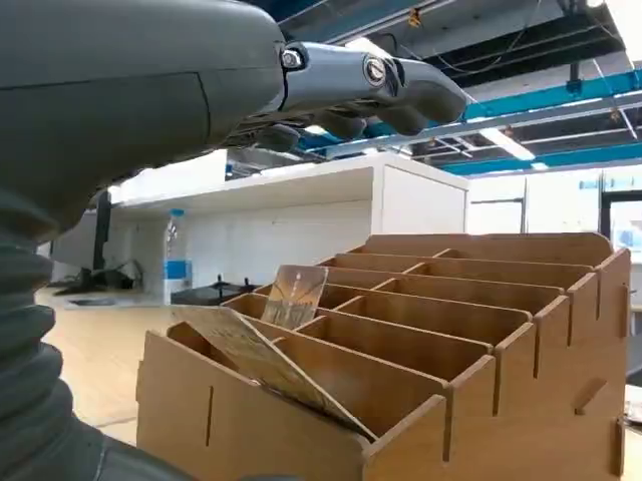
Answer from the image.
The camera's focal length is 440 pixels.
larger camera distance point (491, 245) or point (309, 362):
Point (491, 245)
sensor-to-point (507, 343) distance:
14 cm
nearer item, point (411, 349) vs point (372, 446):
Point (372, 446)
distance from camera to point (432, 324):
20 cm
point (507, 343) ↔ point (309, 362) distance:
8 cm
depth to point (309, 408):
14 cm
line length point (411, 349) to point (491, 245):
11 cm
